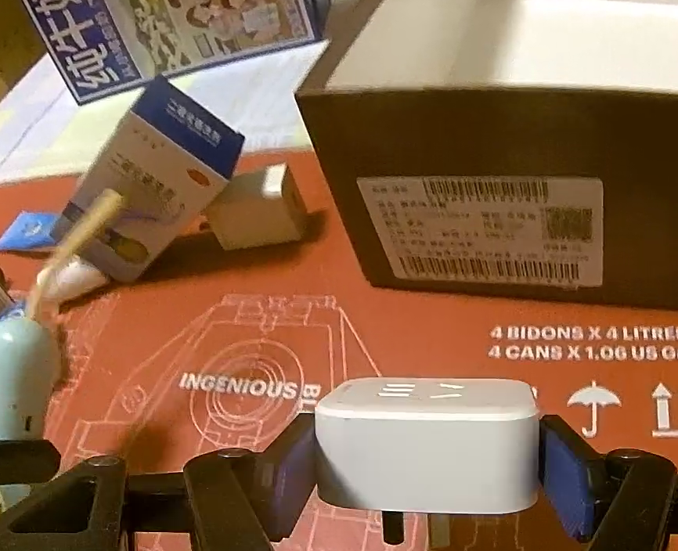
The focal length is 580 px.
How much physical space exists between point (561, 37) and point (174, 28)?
1.124 ft

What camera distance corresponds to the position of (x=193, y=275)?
0.348 metres

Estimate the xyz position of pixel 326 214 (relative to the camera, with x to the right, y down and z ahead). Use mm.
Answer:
(-8, -36, 350)

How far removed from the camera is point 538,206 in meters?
0.221

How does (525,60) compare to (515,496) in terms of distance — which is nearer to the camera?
(515,496)

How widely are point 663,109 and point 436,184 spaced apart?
0.308ft

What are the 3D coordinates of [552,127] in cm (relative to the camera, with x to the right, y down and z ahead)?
(7.3, -5.2, 19.1)

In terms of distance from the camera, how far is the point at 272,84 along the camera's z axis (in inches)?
18.79

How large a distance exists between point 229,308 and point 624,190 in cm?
21.2

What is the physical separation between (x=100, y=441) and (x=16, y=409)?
0.272ft

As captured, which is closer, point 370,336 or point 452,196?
point 452,196

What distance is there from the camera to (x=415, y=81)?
33.6 centimetres

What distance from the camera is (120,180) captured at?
29.5cm

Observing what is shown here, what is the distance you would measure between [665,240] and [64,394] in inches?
12.71

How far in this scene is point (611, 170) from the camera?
0.641 feet

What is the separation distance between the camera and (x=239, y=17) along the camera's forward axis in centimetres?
49.0

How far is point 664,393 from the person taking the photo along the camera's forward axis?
0.712ft

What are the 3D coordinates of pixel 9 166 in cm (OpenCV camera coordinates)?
(-35.0, -11.3, 54.0)

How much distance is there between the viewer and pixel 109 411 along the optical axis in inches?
11.70

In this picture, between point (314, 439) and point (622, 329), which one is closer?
point (314, 439)

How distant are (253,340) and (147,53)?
1.186ft

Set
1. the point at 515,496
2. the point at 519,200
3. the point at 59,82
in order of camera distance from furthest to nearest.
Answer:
the point at 59,82 → the point at 519,200 → the point at 515,496

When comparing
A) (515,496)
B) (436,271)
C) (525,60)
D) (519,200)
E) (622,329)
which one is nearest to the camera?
(515,496)
